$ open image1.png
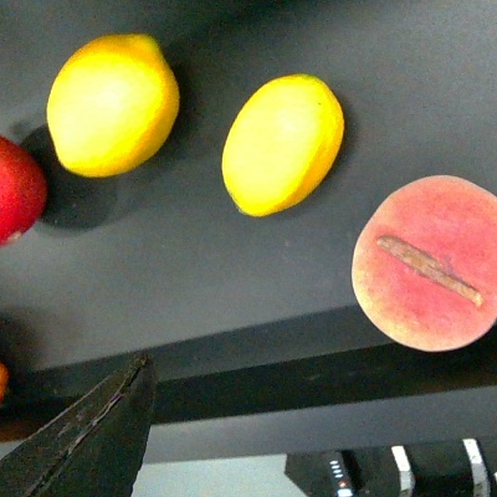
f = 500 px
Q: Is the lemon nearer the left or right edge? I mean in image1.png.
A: left
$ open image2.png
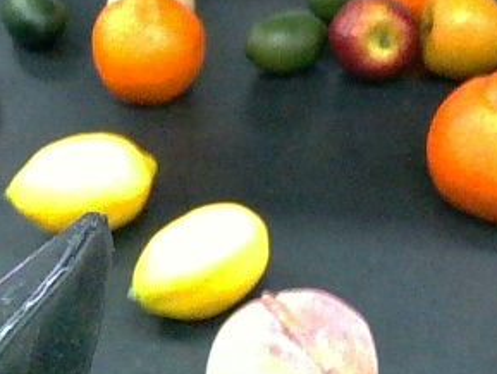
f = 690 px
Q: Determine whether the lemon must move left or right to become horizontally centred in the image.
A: right
